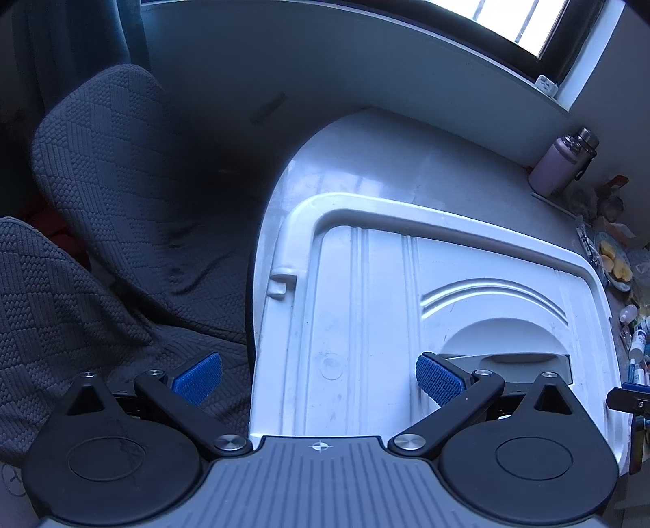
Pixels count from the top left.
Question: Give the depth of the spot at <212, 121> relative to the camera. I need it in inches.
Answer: About 29.5in.

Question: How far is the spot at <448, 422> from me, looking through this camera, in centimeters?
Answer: About 6.8cm.

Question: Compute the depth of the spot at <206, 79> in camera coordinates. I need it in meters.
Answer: About 0.632m.

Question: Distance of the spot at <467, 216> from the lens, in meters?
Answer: About 0.524m.

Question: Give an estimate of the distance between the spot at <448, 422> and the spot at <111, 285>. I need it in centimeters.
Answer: About 62.2cm.

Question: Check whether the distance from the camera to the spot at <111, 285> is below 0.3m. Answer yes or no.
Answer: No.

